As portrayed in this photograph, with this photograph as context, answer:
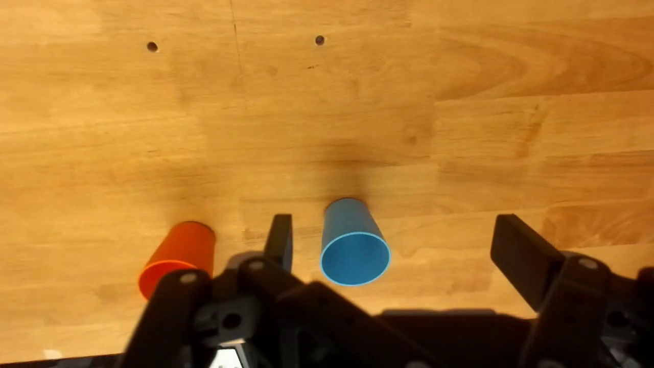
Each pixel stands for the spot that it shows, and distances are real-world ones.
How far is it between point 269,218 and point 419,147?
20.2cm

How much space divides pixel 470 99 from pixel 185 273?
1.248ft

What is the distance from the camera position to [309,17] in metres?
0.356

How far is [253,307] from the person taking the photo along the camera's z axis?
11.2 centimetres

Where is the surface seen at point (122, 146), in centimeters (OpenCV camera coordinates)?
(-22.3, -4.2, 40.9)

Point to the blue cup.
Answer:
[351, 220]

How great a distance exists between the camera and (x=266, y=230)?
48.0 cm

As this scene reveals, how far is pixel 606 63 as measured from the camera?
15.66 inches

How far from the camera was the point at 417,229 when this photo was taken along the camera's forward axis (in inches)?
19.56

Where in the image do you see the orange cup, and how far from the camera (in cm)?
(184,247), 41.4 cm

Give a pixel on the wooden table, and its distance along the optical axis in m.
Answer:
(332, 113), 0.406 m

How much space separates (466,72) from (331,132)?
15.5cm

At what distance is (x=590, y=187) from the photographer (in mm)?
480

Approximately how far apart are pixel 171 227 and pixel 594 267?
450 mm

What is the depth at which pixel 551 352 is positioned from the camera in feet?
0.235

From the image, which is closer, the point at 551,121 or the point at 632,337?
the point at 632,337

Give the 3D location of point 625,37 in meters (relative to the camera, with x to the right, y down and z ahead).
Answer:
(0.305, -0.153, 0.385)

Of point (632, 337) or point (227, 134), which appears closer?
point (632, 337)

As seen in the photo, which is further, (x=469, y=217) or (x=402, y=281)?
(x=402, y=281)

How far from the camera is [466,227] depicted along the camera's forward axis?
1.641ft
